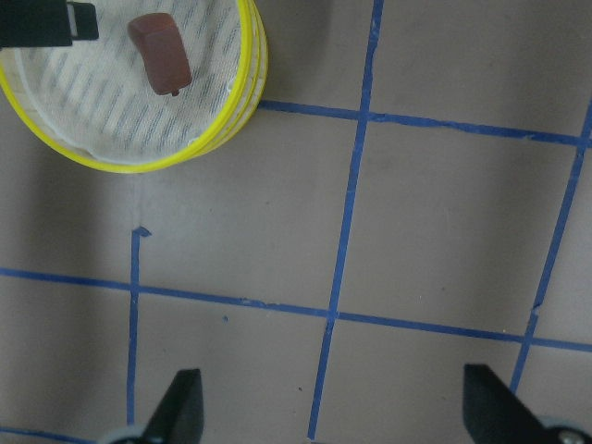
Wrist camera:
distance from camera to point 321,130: 46 cm.
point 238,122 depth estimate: 41 cm.
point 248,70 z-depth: 34 cm.
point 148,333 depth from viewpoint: 53 cm.
